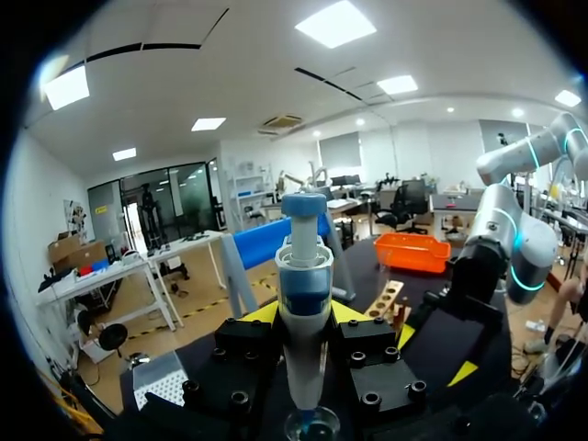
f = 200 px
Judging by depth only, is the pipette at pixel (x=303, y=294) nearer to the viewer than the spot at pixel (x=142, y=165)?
Yes.
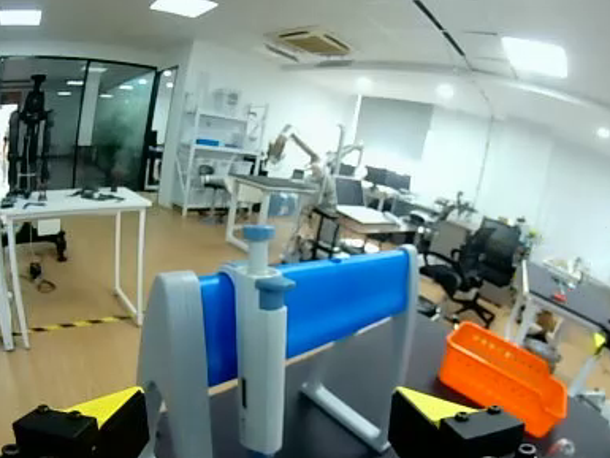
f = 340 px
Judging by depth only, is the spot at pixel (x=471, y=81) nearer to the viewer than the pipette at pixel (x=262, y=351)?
No.
